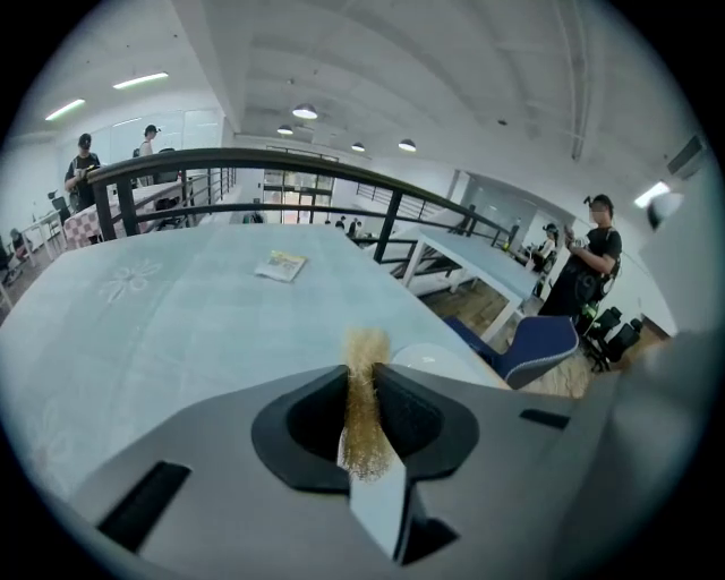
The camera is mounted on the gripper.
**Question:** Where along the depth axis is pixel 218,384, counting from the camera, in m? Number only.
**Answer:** 0.140

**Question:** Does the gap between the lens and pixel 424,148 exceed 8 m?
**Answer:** No

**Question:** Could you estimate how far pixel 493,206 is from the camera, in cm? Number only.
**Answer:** 404.1

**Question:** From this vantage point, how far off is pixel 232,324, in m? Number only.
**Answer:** 0.208

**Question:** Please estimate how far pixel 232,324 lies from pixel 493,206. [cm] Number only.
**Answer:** 611.1

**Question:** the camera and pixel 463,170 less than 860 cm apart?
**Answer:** Yes

